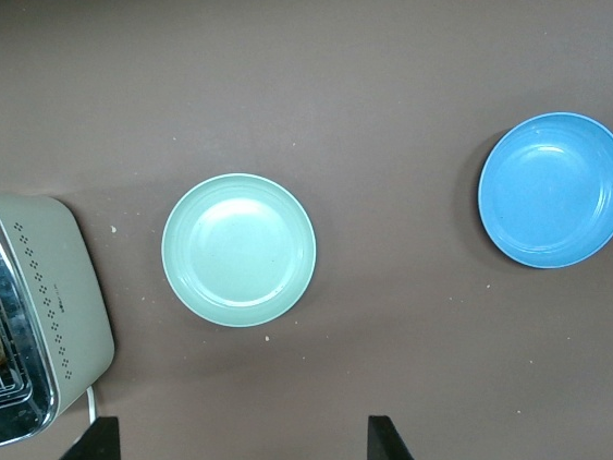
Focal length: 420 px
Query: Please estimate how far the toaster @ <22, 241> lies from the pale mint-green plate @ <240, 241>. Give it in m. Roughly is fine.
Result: About 0.25 meters
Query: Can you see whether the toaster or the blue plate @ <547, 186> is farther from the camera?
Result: The blue plate
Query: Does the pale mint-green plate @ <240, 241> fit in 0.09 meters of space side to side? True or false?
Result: False
